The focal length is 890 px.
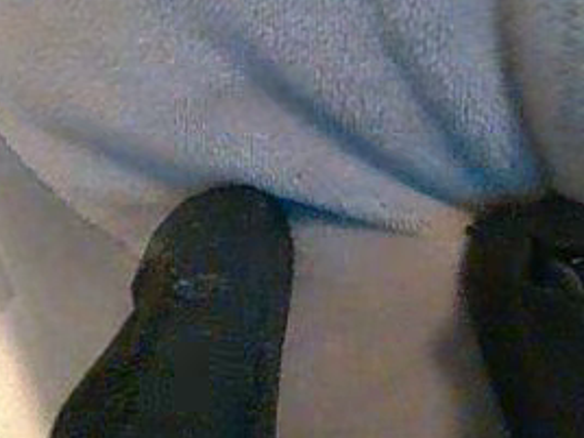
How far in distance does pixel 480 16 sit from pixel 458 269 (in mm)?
28

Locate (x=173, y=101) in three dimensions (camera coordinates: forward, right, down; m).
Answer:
(0.098, -0.013, -0.013)

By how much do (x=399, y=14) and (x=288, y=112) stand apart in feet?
0.056

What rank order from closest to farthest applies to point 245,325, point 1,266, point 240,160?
point 245,325 → point 240,160 → point 1,266

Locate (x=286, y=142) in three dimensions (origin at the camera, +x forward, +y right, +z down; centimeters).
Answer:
(9.7, -0.1, -0.8)

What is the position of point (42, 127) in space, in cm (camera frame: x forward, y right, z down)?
(10.9, -3.1, -1.1)

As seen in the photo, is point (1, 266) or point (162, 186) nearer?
point (162, 186)

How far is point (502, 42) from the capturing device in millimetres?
85

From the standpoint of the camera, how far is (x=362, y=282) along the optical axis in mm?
101

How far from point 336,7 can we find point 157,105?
0.024m

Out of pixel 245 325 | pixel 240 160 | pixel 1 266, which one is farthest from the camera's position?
pixel 1 266

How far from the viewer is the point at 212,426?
66mm

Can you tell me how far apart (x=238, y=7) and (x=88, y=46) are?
0.065ft

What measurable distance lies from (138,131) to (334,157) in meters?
0.023

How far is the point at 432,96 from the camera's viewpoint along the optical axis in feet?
0.295

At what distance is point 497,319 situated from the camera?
8.9 centimetres

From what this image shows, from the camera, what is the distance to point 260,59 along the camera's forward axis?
0.093 metres

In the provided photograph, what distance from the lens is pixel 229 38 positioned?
0.092 metres

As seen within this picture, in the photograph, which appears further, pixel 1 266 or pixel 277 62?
pixel 1 266

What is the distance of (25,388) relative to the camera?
0.523 ft

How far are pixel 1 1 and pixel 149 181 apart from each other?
0.092 feet

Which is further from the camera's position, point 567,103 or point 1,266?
point 1,266

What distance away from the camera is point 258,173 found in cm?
9.9
